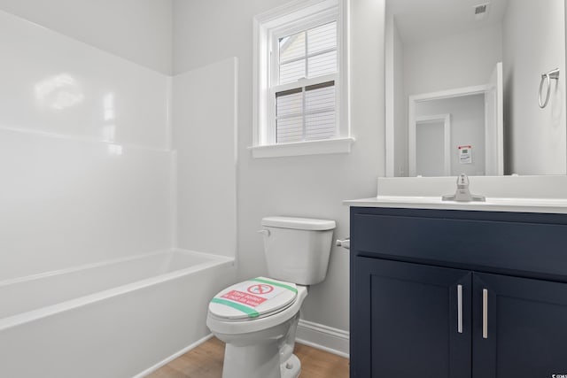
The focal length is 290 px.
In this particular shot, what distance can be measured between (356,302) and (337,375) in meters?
0.62

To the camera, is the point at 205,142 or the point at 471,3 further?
the point at 205,142

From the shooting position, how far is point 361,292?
118 centimetres

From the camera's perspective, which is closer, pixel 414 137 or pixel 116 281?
pixel 414 137

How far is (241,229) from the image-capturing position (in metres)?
2.13

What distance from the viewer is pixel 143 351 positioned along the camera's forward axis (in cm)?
155

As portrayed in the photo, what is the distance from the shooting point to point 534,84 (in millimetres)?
1241

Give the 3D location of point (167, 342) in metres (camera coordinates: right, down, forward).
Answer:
(-0.66, 0.88, 1.67)

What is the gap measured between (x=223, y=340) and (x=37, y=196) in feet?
4.68

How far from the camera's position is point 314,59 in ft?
6.46

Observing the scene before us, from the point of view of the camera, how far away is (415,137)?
59.6 inches

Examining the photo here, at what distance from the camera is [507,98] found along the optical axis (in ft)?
4.22

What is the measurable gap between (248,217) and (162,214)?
0.83 metres

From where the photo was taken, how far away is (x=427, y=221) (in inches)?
41.4

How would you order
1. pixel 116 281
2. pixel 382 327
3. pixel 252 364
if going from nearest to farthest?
pixel 382 327
pixel 252 364
pixel 116 281

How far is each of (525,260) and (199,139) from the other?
212cm

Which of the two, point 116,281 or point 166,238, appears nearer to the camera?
point 116,281

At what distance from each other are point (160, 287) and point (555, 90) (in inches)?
81.2

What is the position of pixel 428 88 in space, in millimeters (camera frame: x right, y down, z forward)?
(730, -505, 1474)

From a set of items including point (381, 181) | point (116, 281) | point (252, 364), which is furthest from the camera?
point (116, 281)

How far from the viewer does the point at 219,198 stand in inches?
87.7

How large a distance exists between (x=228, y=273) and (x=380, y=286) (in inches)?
49.0

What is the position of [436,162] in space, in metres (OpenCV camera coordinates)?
(0.76, -0.13, 1.45)
